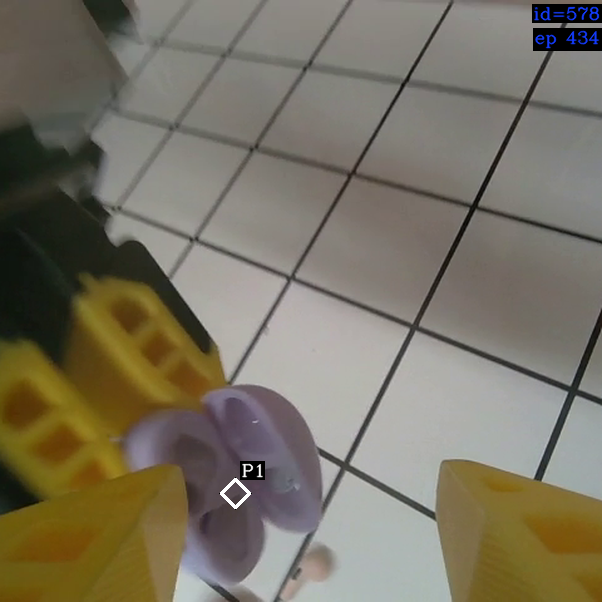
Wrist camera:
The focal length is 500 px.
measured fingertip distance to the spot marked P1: 4.1 centimeters.
